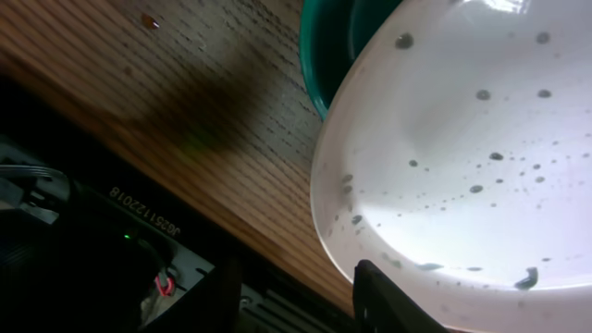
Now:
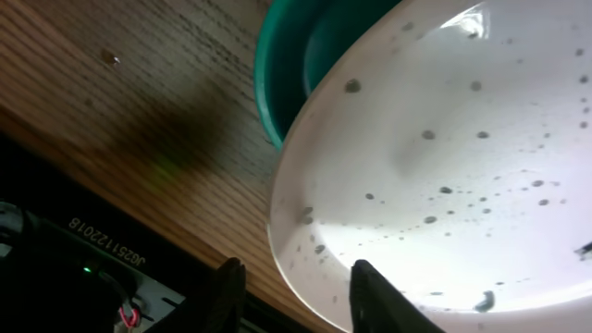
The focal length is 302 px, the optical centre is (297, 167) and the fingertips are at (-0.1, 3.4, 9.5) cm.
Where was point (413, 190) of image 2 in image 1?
[460, 156]
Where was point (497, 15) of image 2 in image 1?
out of view
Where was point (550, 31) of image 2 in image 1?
out of view
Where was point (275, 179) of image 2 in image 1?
[317, 143]
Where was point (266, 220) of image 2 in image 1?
[305, 188]
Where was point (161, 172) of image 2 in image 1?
[195, 142]
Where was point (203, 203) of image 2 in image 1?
[237, 175]
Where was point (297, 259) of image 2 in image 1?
[335, 227]
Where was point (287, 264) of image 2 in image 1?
[326, 231]
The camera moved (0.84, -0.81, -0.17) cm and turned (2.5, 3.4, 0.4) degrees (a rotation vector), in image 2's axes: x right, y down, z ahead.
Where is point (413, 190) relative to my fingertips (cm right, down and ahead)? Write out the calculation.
Match in image 1: (460, 156)
Lens distortion: small, but the point shifts too little to triangulate reliably
Depth ≈ 11.2 cm
Right of the camera = (x - centre x) · depth / focal length = (413 - 297) · 11.2 / 302 = 4.3 cm
Down from the camera = (y - centre y) · depth / focal length = (190 - 167) · 11.2 / 302 = 0.9 cm
From the fingertips = (right, down, depth) - fingertips = (4.3, 0.9, 11.2) - (-0.1, 3.4, 9.5) = (4.4, -2.5, 1.7) cm
Between the fingers? no
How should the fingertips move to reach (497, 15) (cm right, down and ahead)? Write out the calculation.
Match in image 1: out of view, so can't triangulate
Depth ≈ 7.7 cm
Right of the camera = (x - centre x) · depth / focal length = (497 - 297) · 7.7 / 302 = 5.1 cm
Down from the camera = (y - centre y) · depth / focal length = (15 - 167) · 7.7 / 302 = -3.9 cm
From the fingertips = (right, down, depth) - fingertips = (5.1, -3.9, 7.7) - (-0.1, 3.4, 9.5) = (5.2, -7.3, -1.8) cm
Between the fingers? no
